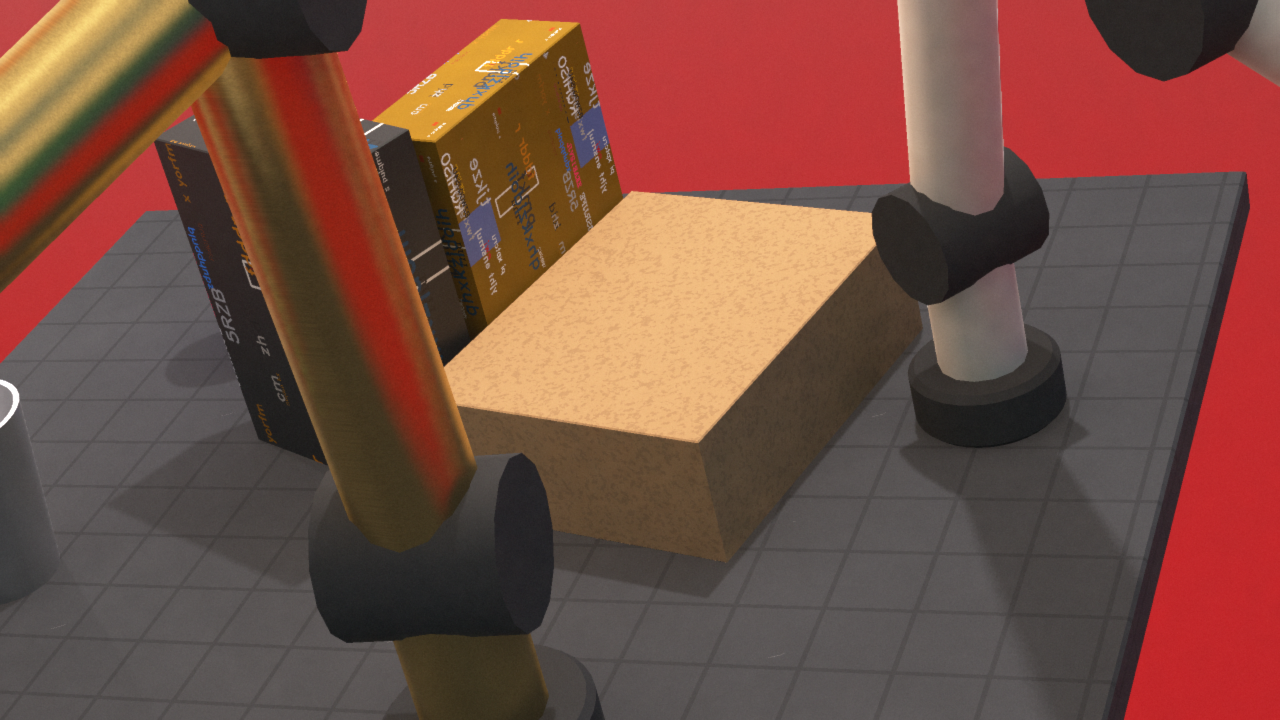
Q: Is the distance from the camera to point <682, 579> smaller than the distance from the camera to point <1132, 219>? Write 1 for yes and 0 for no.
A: 1
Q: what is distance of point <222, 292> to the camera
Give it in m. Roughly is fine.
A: around 1.5m
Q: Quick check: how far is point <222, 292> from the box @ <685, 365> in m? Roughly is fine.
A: around 0.3m
